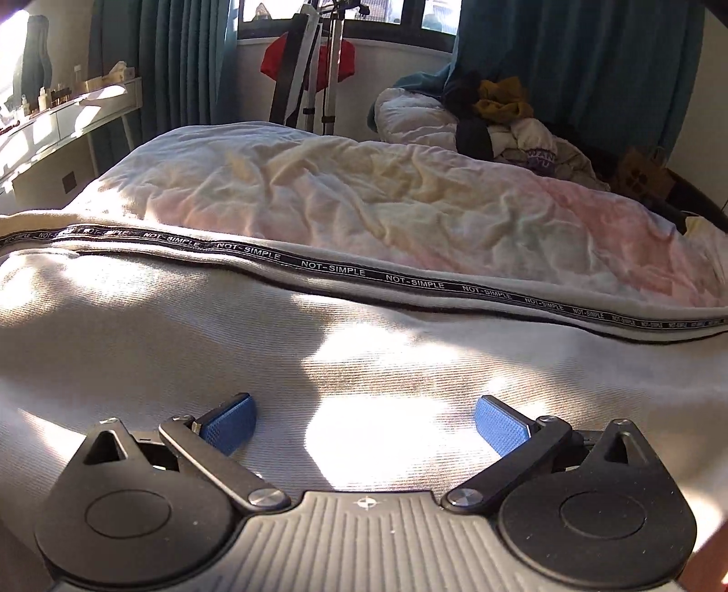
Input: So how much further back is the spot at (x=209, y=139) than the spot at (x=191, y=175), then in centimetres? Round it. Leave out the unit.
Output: 8
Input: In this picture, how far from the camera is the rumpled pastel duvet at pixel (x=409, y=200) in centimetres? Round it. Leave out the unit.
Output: 39
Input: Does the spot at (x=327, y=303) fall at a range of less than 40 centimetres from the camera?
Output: Yes.
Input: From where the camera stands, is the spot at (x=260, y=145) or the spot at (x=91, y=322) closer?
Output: spot at (x=91, y=322)
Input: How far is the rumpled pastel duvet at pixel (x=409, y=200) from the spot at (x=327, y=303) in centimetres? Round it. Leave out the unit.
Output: 25
